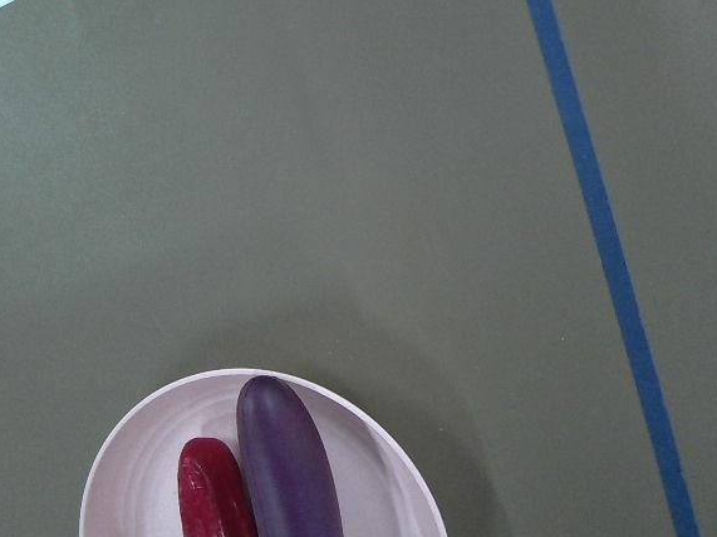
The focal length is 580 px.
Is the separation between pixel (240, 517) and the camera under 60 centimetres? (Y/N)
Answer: Y
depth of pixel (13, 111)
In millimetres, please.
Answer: ~340 millimetres
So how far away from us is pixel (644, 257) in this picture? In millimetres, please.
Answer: ~266 millimetres
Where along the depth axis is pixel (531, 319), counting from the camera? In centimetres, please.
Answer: ~27.9 centimetres
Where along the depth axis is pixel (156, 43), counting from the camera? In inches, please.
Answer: ~12.5 inches
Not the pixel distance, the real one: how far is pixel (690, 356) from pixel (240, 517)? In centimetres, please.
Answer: ~22.9 centimetres
